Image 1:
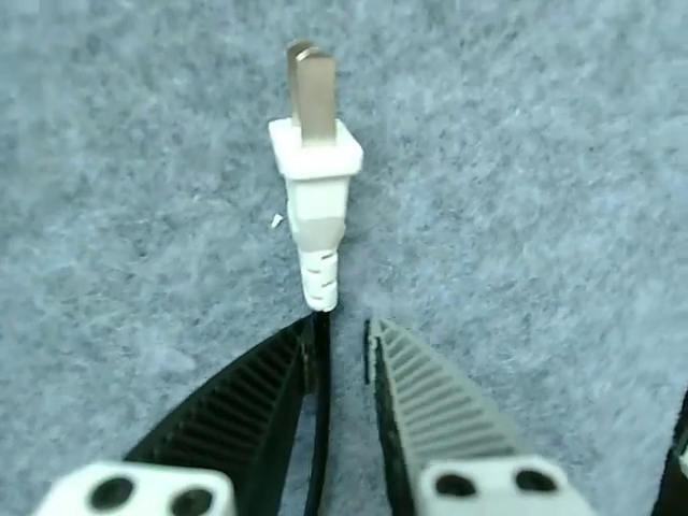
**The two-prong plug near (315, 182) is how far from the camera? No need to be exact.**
9 cm

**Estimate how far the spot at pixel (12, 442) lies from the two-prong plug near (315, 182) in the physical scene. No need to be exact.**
11 cm

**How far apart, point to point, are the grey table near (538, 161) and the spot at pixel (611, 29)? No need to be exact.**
3 cm

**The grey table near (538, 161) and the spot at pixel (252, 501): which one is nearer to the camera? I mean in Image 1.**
the spot at pixel (252, 501)

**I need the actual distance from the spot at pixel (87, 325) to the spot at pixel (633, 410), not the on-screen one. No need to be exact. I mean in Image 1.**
16 cm

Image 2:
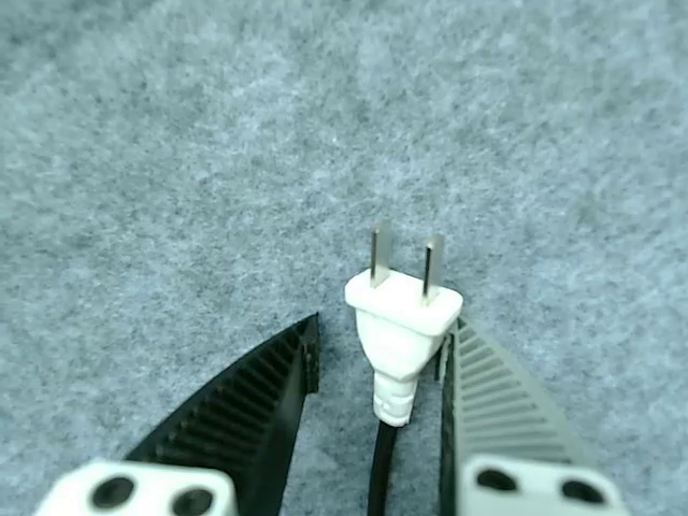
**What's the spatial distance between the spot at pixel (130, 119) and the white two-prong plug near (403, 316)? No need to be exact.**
7 cm

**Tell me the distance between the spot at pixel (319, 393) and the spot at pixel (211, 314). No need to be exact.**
3 cm

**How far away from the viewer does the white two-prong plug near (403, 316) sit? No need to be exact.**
10 cm

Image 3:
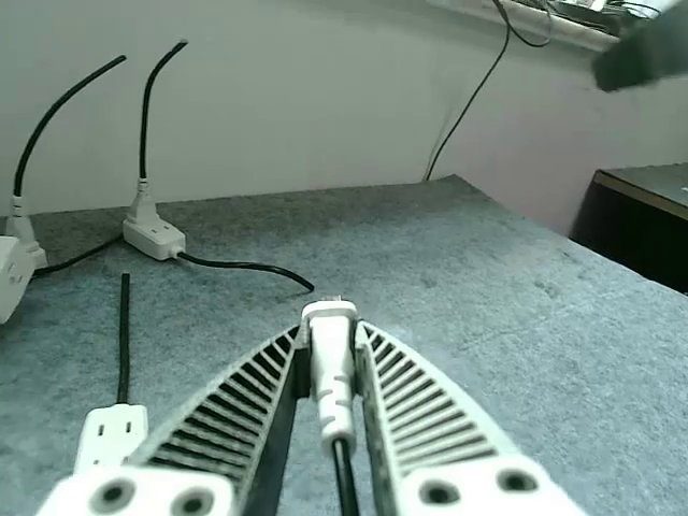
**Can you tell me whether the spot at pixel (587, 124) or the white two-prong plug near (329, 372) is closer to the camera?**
the white two-prong plug near (329, 372)

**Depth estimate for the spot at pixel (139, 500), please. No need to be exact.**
7 cm

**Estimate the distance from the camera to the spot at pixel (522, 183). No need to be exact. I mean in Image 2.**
10 cm

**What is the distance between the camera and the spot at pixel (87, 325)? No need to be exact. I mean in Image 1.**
11 cm

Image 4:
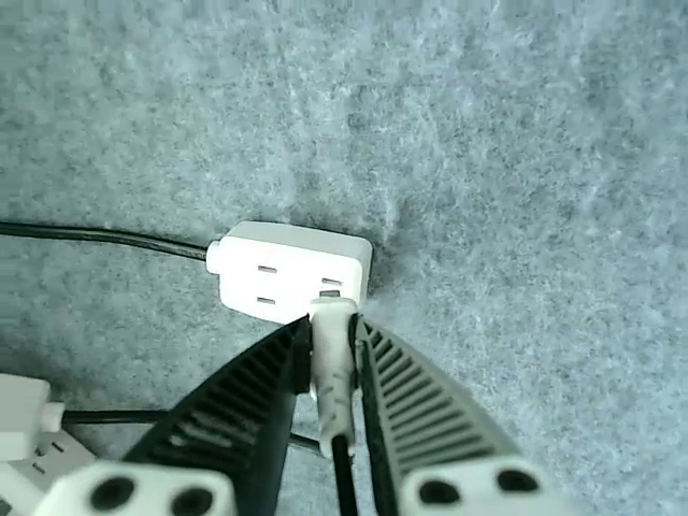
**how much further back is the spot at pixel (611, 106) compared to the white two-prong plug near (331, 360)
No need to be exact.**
2 cm

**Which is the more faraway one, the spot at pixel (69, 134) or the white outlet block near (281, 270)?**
the spot at pixel (69, 134)

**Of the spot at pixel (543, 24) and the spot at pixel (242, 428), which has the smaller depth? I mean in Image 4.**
the spot at pixel (242, 428)

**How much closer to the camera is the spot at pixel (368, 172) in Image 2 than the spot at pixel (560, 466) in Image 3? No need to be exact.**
21 cm

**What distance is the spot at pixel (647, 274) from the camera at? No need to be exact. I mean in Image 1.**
13 cm

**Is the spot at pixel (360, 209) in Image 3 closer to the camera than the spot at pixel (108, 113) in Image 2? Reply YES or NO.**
NO

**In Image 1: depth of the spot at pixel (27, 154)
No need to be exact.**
10 cm

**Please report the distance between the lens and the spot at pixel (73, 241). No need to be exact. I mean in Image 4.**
20 cm

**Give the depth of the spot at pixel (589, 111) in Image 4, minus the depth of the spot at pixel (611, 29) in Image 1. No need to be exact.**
5 cm

